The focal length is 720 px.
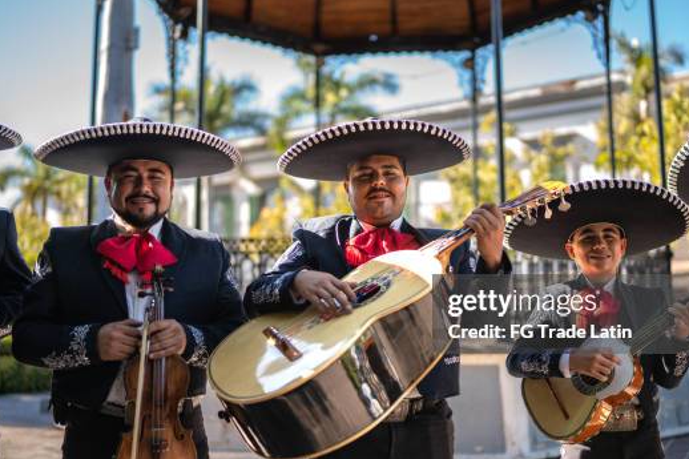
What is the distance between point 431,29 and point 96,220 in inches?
193

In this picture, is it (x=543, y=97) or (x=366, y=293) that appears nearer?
(x=366, y=293)

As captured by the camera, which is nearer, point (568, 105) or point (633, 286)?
point (633, 286)

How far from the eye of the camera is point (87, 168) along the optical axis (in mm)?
3357

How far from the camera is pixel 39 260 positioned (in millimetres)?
2904

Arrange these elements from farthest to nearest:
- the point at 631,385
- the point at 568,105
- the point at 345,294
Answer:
the point at 568,105 > the point at 631,385 > the point at 345,294

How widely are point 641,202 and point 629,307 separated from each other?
45cm

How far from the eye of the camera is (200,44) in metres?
5.26

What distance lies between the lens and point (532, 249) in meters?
3.44

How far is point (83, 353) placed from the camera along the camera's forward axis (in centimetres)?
262

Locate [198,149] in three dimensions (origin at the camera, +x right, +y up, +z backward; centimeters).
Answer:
(-63, 34, -311)

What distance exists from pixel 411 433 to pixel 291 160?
1258 mm

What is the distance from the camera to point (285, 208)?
84.0 feet

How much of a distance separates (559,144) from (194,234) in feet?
69.1

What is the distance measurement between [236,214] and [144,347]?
29845mm

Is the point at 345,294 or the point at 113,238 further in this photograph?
the point at 113,238

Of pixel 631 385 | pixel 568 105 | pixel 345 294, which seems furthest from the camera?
pixel 568 105

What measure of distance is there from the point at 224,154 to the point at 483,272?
1299 millimetres

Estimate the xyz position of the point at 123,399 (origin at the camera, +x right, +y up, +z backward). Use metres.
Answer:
(-0.82, -0.63, -2.69)

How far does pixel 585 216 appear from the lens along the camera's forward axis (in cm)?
312

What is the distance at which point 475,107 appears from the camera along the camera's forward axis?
10099mm

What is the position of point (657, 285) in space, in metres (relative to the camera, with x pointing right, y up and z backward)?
(1.40, -0.25, -3.18)

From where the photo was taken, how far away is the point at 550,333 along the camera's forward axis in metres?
2.98
